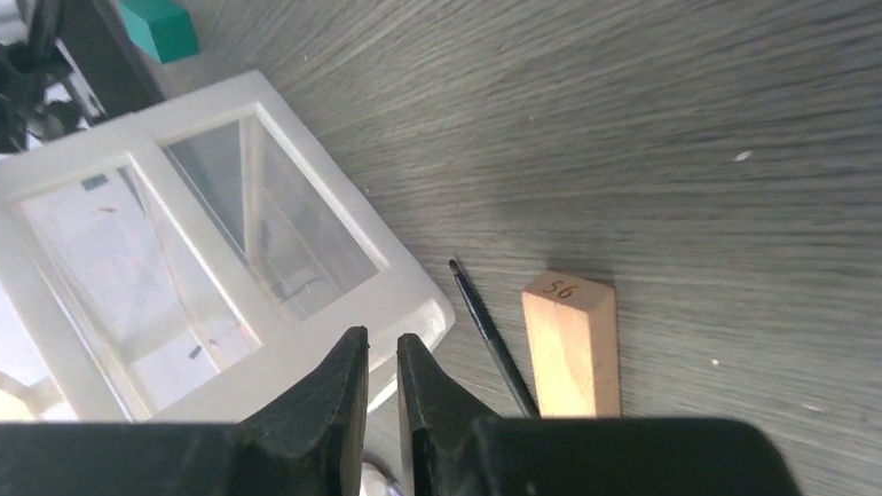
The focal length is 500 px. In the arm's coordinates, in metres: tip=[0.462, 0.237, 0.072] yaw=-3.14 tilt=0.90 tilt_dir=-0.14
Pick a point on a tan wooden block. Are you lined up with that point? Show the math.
Tan wooden block: at (569, 304)
Spot straight below the gripper: (509, 260)
Error right in the image ≈ 0.032 m
Error up in the image ≈ 0.012 m, ignoring height (the point only appears below the landing spot because of the viewpoint)
Image right, in the arm's axes = (cos(yaw), sin(yaw)) = (cos(-3.14), sin(-3.14)) = (-1.000, -0.002)
Image up, in the arm's axes = (-sin(yaw), cos(yaw)) = (0.002, -1.000)
Move = error right · image right + error up · image up = 0.032 · (-1.000, -0.002) + 0.012 · (0.002, -1.000) = (-0.032, -0.012) m
Target = tip + move = (0.462, 0.237) + (-0.032, -0.012) = (0.430, 0.225) m
Length of the move = √((-0.032)² + (-0.012)²) = 0.034 m
Lined up (within 0.02 m)? 0.034 ≥ 0.02, so no
